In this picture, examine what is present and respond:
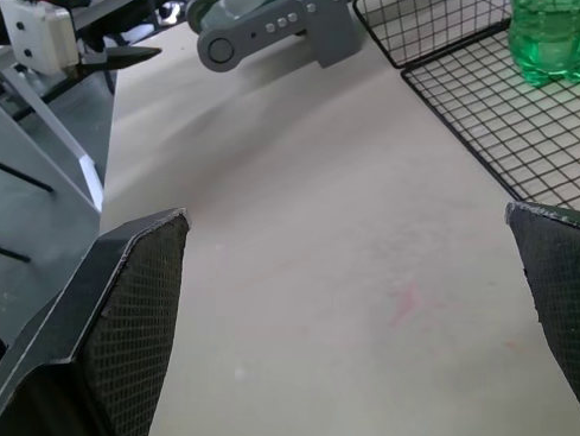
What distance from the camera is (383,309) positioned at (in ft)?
0.80

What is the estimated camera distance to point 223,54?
0.40 metres

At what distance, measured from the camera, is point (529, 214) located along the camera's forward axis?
0.09 meters

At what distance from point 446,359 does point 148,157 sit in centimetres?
32.3

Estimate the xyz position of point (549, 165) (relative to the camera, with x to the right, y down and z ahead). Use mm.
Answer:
(154, -31, 270)

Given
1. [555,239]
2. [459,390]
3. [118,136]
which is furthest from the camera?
[118,136]

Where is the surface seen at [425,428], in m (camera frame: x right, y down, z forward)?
(0.057, 0.088, 0.196)

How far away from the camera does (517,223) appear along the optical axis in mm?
98

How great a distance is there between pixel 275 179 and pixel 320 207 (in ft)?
0.17

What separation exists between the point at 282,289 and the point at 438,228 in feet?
0.32

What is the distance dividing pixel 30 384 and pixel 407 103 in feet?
1.12

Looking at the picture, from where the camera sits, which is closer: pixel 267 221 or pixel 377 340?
pixel 377 340

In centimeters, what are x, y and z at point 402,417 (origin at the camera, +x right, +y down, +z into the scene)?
(4.9, 8.6, 20.3)

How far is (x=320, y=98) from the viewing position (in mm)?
403

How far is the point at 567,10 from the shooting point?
274 millimetres

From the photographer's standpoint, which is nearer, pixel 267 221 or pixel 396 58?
pixel 267 221

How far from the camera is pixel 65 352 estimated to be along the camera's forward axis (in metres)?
0.06

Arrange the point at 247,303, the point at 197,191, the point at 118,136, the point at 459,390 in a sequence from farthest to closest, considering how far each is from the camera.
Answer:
1. the point at 118,136
2. the point at 197,191
3. the point at 247,303
4. the point at 459,390

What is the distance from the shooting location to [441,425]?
0.20 meters

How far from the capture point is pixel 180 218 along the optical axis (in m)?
0.10

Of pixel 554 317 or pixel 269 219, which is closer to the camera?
pixel 554 317

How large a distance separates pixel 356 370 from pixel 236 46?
0.949 feet

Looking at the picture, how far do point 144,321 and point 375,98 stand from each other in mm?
335
